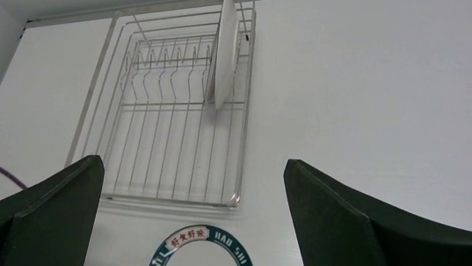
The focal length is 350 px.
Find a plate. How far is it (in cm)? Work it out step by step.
Location: (227, 49)
Opposite edges: (220, 106), (233, 1)
Size in the image = sqrt((233 - 220)^2 + (106 - 1)^2) = 106 px
True size ≈ 18.0 cm
Distance = focal length * true size / size in the image = 350 * 18.0 / 106 = 59.4 cm
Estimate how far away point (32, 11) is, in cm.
105.2
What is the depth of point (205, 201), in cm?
60.8
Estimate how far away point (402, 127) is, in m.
0.561
